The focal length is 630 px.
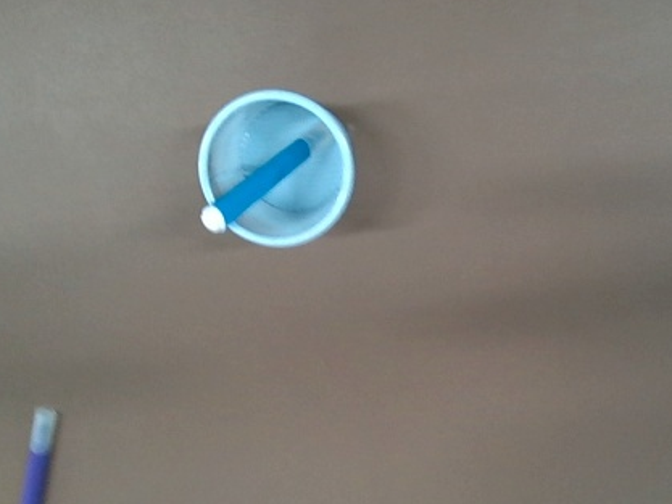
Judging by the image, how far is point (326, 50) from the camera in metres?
0.449

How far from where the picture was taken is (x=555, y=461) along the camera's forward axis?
19.89 inches

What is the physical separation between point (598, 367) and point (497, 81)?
23.9 cm

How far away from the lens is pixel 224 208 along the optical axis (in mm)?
365

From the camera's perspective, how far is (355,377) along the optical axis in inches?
19.72

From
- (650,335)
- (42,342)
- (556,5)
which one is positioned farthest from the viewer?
(42,342)

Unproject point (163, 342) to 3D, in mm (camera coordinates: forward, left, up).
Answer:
(506, 138, -73)

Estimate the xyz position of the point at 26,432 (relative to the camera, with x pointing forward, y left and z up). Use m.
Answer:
(0.532, 0.262, -0.153)

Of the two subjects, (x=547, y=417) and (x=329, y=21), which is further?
(x=547, y=417)

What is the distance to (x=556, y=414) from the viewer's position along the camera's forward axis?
49.6cm

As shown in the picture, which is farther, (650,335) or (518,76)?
(650,335)

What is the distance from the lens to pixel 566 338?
18.95 inches

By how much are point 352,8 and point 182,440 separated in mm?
365

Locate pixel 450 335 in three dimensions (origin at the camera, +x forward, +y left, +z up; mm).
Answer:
(487, -91, -67)

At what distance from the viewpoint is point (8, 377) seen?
1.711ft

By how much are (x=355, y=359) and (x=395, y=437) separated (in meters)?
0.077

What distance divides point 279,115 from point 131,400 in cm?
26.3

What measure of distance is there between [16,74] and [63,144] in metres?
0.055

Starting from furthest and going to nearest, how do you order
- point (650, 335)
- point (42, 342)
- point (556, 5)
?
point (42, 342)
point (650, 335)
point (556, 5)

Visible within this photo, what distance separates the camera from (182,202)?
18.89 inches

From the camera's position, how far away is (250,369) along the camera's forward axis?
1.658ft

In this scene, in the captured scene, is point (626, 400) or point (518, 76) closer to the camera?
point (518, 76)

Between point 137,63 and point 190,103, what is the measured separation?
0.045 m
